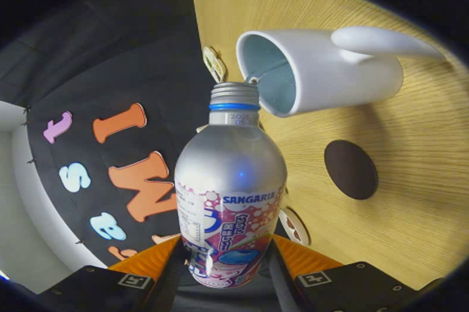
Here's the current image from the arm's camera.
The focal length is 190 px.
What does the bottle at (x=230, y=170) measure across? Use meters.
0.058 meters
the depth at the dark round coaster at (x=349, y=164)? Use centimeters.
20.3 centimeters
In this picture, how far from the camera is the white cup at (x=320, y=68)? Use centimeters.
7.2 centimeters
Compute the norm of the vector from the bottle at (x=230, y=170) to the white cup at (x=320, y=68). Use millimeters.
74 millimeters
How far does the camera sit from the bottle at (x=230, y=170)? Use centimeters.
8.8 centimeters
